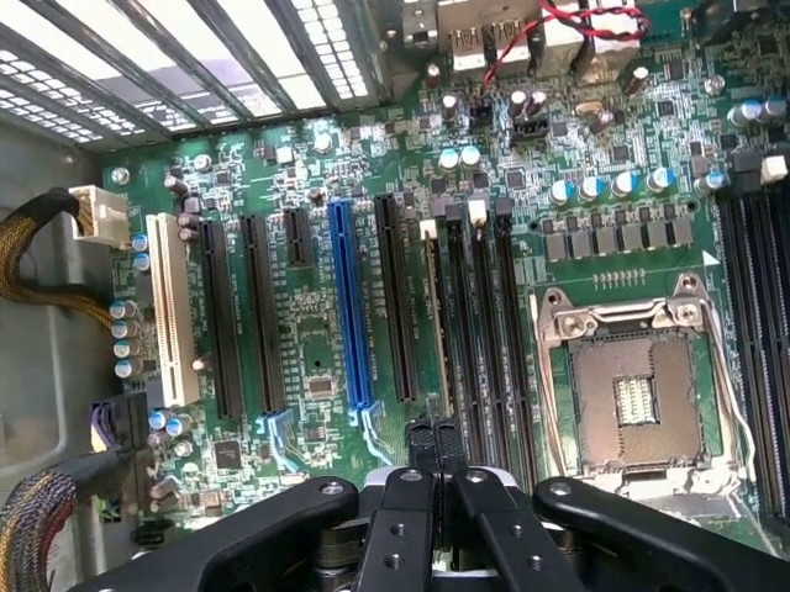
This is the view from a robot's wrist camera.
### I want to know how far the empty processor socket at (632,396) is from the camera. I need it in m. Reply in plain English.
The empty processor socket at (632,396) lies at roughly 0.205 m from the camera.

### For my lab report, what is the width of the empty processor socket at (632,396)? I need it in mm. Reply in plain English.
The span of the empty processor socket at (632,396) from edge to edge is 48 mm.

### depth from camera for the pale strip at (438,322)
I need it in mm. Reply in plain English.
The camera is separated from the pale strip at (438,322) by 212 mm.

